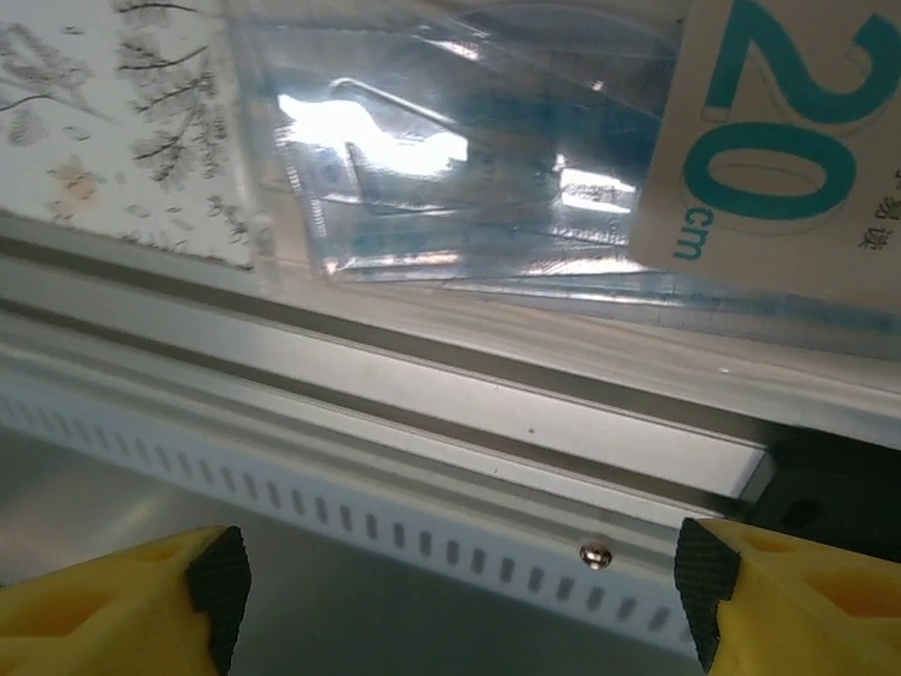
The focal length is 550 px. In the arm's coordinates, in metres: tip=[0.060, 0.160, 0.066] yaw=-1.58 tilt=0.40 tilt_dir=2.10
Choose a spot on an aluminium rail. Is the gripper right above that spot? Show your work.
Aluminium rail: at (494, 409)
Where the gripper would land: (539, 342)
Offset right in the image ≈ -0.011 m
Offset up in the image ≈ -0.027 m
Image right, in the arm's axes = (cos(yaw), sin(yaw)) = (cos(-1.58), sin(-1.58)) = (-0.009, -1.000)
Image up, in the arm's axes = (-sin(yaw), cos(yaw)) = (1.000, -0.009)
Move = offset right · image right + offset up · image up = -0.011 · (-0.009, -1.000) + (-0.027) · (1.000, -0.009) = (-0.027, 0.011) m
Goal = tip + move = (0.060, 0.160) + (-0.027, 0.011) = (0.033, 0.171) m
Distance to move = √((-0.027)² + 0.011²) = 0.029 m
Lined up (within 0.02 m)? 0.029 ≥ 0.02, so no
